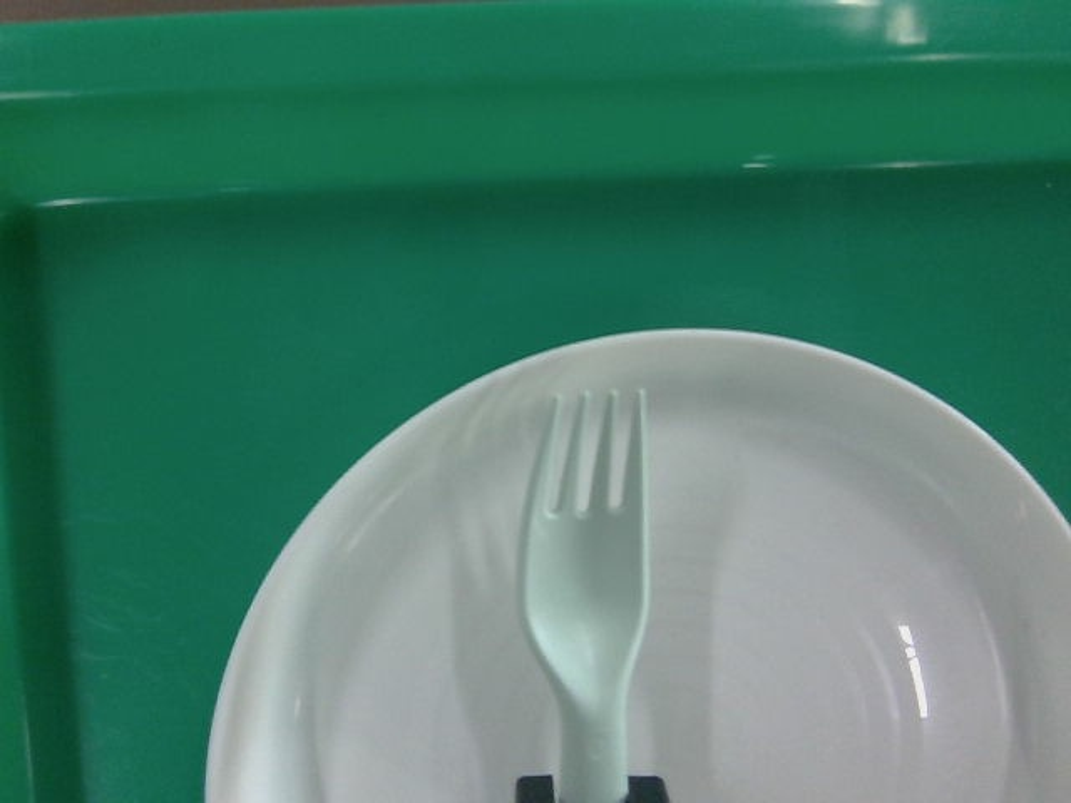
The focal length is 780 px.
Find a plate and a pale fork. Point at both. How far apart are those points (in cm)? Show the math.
Plate: at (804, 571), depth ≈ 16.9 cm
Pale fork: at (584, 571), depth ≈ 15.8 cm
Gap across the image ≈ 4.8 cm
Depth gap = 16.9 − 15.8 = 1.1 cm
Straight-line distance = √(gap across the image² + depth gap²) = √(4.8² + 1.1²) = 4.9 cm
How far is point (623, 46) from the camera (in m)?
0.138
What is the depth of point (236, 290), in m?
0.165
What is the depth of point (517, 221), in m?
0.167
